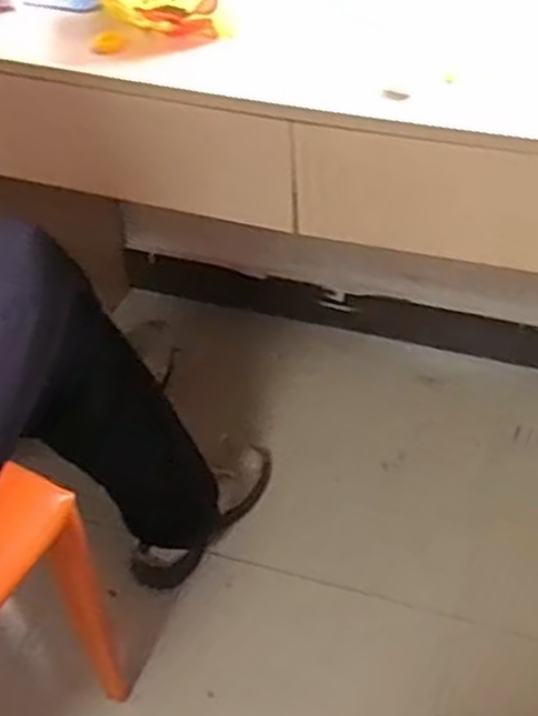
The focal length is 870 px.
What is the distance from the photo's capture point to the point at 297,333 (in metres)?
1.731

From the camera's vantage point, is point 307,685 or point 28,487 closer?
point 28,487

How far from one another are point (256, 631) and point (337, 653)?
0.410 feet

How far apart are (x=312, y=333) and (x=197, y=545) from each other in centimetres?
54.3

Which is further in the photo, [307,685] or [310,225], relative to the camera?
[307,685]

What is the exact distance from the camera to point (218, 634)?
129.3 cm

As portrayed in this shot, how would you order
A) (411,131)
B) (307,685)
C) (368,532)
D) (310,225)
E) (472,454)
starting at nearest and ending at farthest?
(411,131) → (310,225) → (307,685) → (368,532) → (472,454)

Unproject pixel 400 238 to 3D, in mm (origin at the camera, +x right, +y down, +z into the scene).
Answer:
(151, -137, 982)

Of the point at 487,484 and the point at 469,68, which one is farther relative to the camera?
the point at 487,484

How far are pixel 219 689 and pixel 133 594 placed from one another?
223mm

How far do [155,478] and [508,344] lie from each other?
2.490ft

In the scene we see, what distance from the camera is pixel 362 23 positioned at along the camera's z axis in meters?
1.033

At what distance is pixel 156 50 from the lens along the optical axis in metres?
1.024

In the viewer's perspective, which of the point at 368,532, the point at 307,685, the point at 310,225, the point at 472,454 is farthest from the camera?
the point at 472,454

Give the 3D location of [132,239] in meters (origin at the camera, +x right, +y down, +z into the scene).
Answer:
(-0.269, -0.237, 1.760)

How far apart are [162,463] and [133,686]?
317 millimetres

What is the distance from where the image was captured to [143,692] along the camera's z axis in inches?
49.79

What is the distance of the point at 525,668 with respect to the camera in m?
1.146

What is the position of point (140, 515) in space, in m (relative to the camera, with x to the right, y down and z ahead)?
(-0.186, 0.231, 1.303)

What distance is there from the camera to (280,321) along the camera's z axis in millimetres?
1732

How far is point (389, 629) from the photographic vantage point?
1.248m

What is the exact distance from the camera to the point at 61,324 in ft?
3.125

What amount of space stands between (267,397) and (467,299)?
0.447 m
